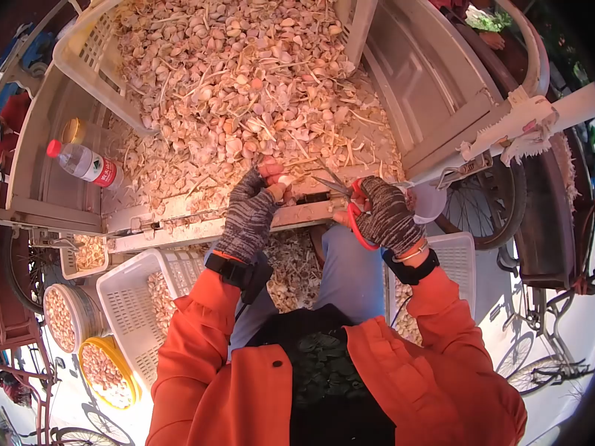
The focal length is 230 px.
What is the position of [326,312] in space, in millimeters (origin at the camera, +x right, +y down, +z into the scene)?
(62, 184, 447)

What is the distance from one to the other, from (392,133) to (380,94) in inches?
4.18

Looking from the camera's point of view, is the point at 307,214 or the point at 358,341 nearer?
the point at 358,341

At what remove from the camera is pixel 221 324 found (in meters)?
0.277

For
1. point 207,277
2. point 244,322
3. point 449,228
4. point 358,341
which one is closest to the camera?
point 358,341

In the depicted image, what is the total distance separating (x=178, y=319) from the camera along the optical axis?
0.258 m

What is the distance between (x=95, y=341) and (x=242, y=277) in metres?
0.797

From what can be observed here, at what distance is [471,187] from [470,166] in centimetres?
59.8

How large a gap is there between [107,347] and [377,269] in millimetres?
923

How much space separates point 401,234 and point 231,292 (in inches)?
10.11

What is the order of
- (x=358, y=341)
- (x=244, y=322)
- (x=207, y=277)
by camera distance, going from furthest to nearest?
1. (x=244, y=322)
2. (x=207, y=277)
3. (x=358, y=341)

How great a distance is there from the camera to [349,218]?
0.331 m

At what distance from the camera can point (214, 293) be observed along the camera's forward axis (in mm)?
283

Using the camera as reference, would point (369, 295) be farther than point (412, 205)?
No

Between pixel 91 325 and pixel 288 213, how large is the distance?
39.06 inches

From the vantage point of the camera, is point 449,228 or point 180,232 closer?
point 180,232

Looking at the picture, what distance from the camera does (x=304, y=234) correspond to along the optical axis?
860 millimetres

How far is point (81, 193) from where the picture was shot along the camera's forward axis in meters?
0.369

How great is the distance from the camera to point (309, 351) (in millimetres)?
288

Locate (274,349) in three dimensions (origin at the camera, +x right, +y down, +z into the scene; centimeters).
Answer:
(-2.9, 17.3, 27.5)

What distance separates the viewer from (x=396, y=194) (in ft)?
1.044

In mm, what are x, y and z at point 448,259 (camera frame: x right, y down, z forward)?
(639, 148, 803)

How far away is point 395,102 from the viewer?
1.423 feet
